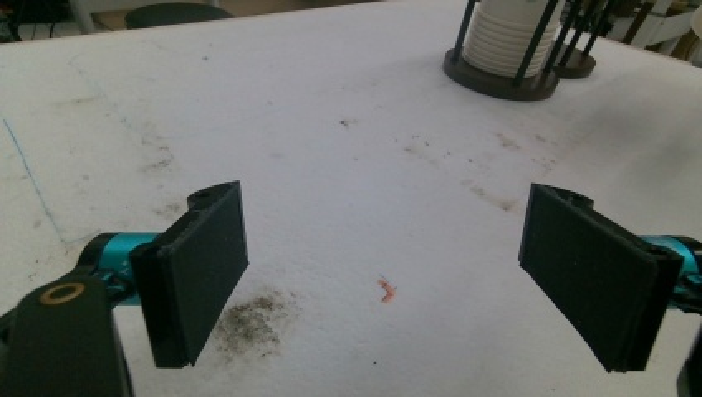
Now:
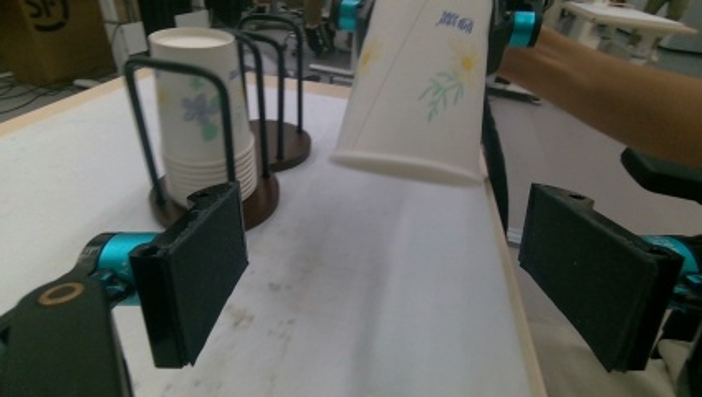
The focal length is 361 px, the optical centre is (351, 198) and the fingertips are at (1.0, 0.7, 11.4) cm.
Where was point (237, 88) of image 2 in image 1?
out of view
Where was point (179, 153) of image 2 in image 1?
[494, 7]
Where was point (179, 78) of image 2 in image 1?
out of view
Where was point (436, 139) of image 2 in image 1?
out of view
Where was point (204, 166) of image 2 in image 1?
[513, 27]
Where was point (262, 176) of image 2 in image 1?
[543, 69]
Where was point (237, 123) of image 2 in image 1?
[559, 6]
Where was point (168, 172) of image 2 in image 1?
[473, 27]
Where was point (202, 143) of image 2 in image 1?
[524, 2]
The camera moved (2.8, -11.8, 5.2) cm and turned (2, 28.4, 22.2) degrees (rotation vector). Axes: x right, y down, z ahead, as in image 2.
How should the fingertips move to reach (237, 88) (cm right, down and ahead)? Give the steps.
Match in image 1: out of view, so can't triangulate
Depth by eye ≈ 25.7 cm
Right of the camera = (x − centre x) × depth ÷ focal length = (237 − 351) × 25.7 ÷ 361 = -8.1 cm
Down from the camera = (y − centre y) × depth ÷ focal length = (88 − 198) × 25.7 ÷ 361 = -7.8 cm
From the fingertips = (right, down, depth) − fingertips = (-8.1, -7.8, 25.7) − (1.0, 0.7, 11.4) = (-9.1, -8.5, 14.3) cm
Is that point where the fingertips would close? no
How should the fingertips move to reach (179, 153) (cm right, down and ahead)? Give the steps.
Match in image 1: (494, 7)
Lens distortion: small
With the camera's turn undone = (494, 7) rotated by (-2, -28.4, -22.2) degrees = (235, 22)
Shift in y = 22 − 153 = -131 px
Pixels from centre = 22 − 198 = -176 px
Depth = (focal length × move down − pixels from centre × move ahead) ÷ shift = (361 × (-11.8) − (-176) × 5.2) ÷ (-131) = (-4259.8 − (-915.2)) ÷ (-131) = -3344.6 ÷ (-131) = 25.5 cm
Right of the camera = (x − centre x) × depth ÷ focal length = (179 − 351) × 25.5 ÷ 361 = -12.1 cm
Down from the camera = (y − centre y) × depth ÷ focal length = (153 − 198) × 25.5 ÷ 361 = -3.2 cm
From the fingertips = (right, down, depth) − fingertips = (-12.1, -3.2, 25.5) − (1.0, 0.7, 11.4) = (-13.1, -3.9, 14.1) cm
Is that point where the fingertips would close? no
